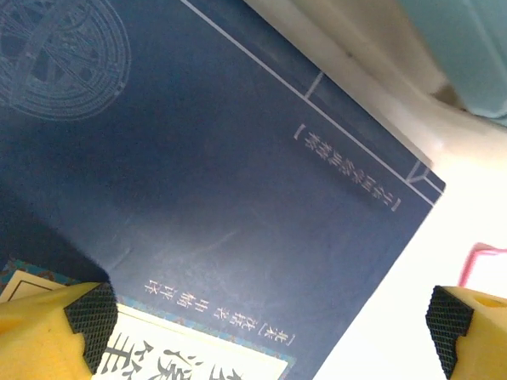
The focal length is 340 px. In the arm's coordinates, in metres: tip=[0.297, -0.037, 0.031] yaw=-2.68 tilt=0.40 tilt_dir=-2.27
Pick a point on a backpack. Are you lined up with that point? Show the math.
Backpack: at (475, 31)
Going straight down, the gripper lands at: (252, 273)
Gap right in the picture: about 0.036 m
Gap up in the picture: about 0.069 m
Picture right, in the arm's axes = (cos(yaw), sin(yaw)) = (cos(-2.68), sin(-2.68)) = (-0.895, -0.445)
Picture up, in the arm's axes = (-sin(yaw), cos(yaw)) = (0.445, -0.895)
Move = gap right * picture right + gap up * picture up = 0.036 * (-0.895, -0.445) + 0.069 * (0.445, -0.895) = (-0.002, -0.078) m
Goal = tip + move = (0.297, -0.037) + (-0.002, -0.078) = (0.295, -0.115) m
Distance to move = sqrt((-0.002)^2 + (-0.078)^2) = 0.078 m
Lined up (within 0.02 m)? 0.078 >= 0.02, so no
